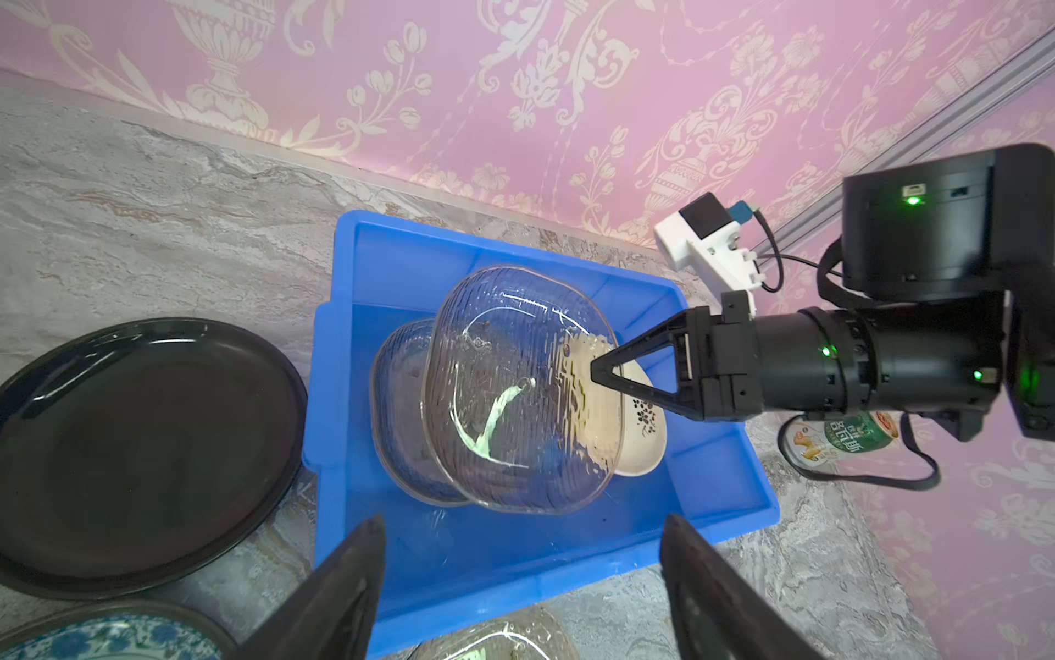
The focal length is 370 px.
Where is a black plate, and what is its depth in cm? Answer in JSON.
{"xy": [151, 422], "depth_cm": 23.0}
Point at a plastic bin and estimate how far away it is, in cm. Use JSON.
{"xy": [474, 562], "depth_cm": 27.6}
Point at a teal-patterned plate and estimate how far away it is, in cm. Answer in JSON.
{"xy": [126, 628], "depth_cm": 18.6}
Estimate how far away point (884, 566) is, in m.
0.525
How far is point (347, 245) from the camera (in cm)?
25.0
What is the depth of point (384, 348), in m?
0.284
